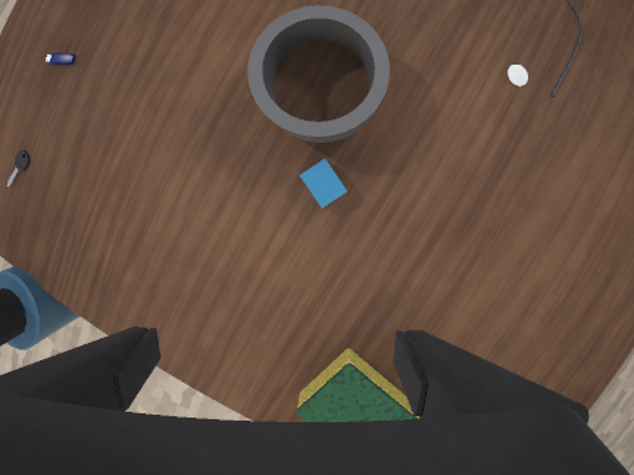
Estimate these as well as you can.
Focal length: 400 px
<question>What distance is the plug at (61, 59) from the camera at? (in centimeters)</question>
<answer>29.9 cm</answer>
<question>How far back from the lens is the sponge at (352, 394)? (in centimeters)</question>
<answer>30.3 cm</answer>
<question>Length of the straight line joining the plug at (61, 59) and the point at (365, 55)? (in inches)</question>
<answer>11.1 in</answer>
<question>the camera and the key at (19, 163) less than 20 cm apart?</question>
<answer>no</answer>
